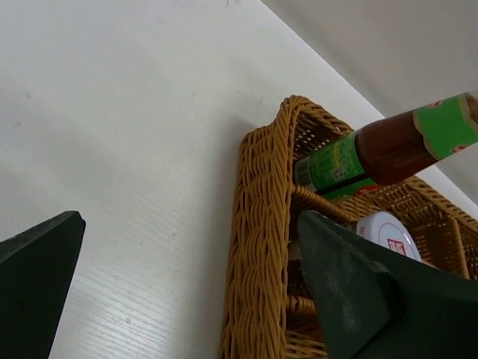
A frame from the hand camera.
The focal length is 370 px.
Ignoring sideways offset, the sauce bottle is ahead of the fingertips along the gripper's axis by 0.107m.
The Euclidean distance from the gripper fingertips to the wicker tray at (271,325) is 0.106m.
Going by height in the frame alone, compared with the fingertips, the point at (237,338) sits lower.
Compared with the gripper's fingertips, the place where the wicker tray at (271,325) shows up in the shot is lower.
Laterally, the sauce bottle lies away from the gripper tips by 0.148m to the right.
